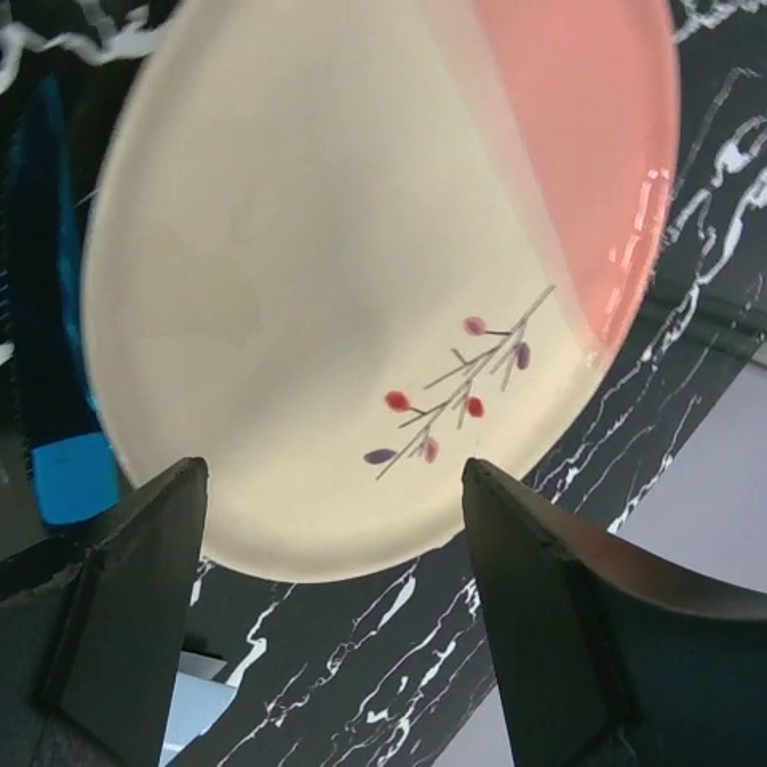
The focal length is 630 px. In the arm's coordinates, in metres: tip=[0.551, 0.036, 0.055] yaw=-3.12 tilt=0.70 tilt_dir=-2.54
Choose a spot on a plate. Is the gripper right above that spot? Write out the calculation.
Plate: at (376, 224)
Going straight down, the gripper lands at: (260, 411)
Error right in the image ~ 0.037 m
Error up in the image ~ 0.046 m
Image right, in the arm's axes = (cos(yaw), sin(yaw)) = (cos(-3.12), sin(-3.12)) = (-1.000, -0.022)
Image up, in the arm's axes = (-sin(yaw), cos(yaw)) = (0.022, -1.000)
Move = error right * image right + error up * image up = 0.037 * (-1.000, -0.022) + 0.046 * (0.022, -1.000) = (-0.036, -0.047) m
Goal = tip + move = (0.551, 0.036) + (-0.036, -0.047) = (0.515, -0.011) m
Distance to move = sqrt((-0.036)**2 + (-0.047)**2) = 0.059 m
Lined up (within 0.02 m)? 0.059 >= 0.02, so no
